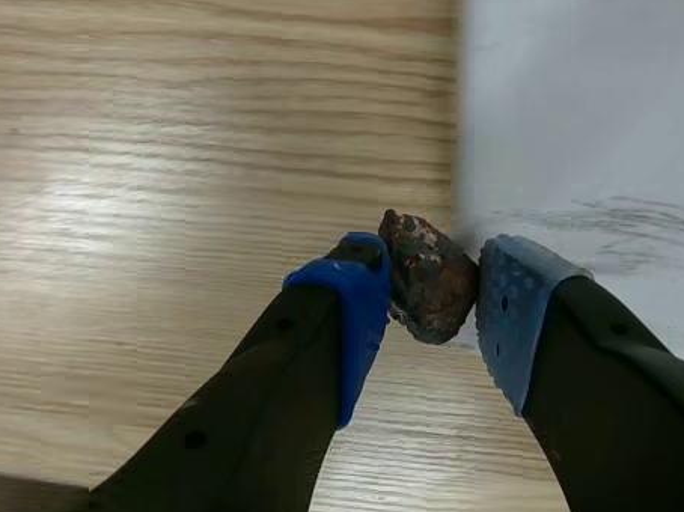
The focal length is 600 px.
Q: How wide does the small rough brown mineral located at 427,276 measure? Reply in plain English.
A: Approximately 0.020 metres.
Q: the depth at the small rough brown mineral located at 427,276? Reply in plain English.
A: 0.131 metres, roughly.
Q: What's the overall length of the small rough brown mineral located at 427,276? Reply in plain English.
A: Roughly 0.029 metres.
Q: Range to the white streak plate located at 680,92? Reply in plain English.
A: The depth is 0.100 metres.
